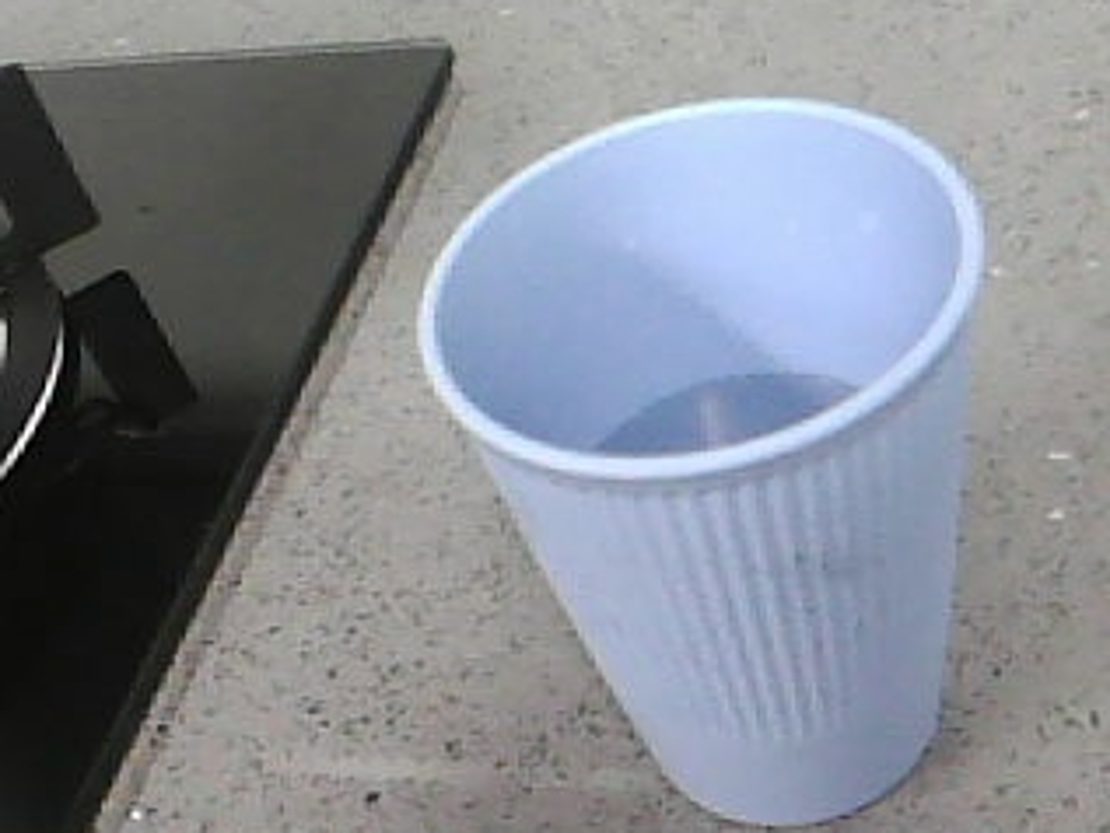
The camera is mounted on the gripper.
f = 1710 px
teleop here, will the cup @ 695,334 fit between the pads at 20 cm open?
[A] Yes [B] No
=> [A]
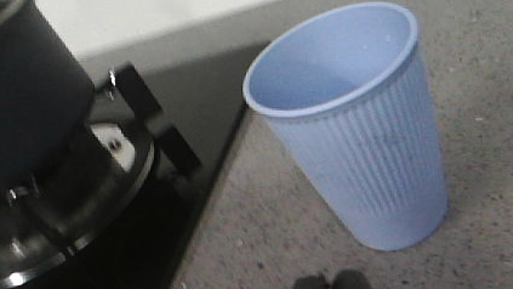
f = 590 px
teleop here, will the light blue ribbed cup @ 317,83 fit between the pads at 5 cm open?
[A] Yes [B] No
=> [B]
